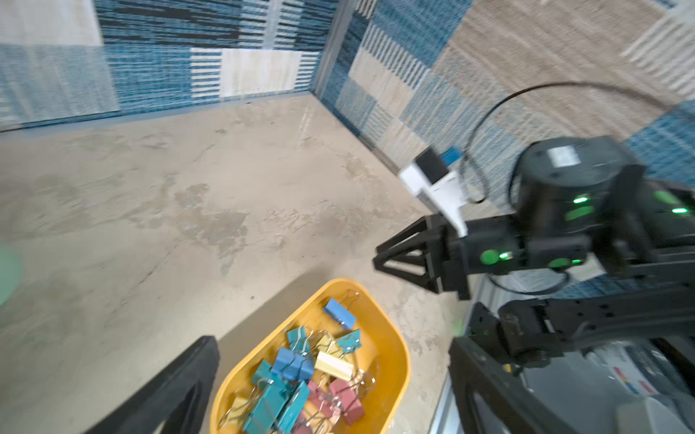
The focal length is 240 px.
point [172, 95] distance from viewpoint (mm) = 514
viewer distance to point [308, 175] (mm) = 569
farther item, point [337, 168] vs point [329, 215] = point [337, 168]
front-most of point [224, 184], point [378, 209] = point [224, 184]
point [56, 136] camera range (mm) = 379
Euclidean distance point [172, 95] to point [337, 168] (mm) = 390
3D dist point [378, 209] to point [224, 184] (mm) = 349
